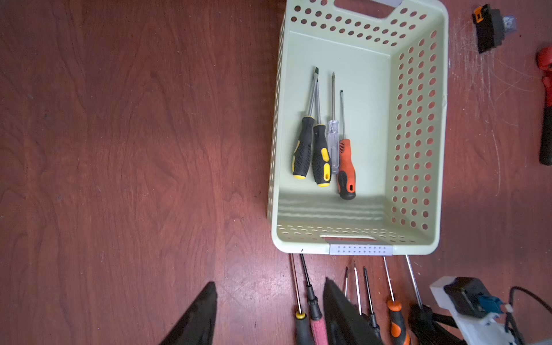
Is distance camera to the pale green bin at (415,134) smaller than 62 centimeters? yes
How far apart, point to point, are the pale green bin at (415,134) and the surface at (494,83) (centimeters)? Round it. It comes to 26 centimeters.
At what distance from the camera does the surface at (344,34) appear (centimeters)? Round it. The surface at (344,34) sits about 30 centimeters away.
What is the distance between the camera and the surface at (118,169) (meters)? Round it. Estimated at 0.25 meters.
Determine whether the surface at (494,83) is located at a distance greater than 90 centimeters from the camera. no
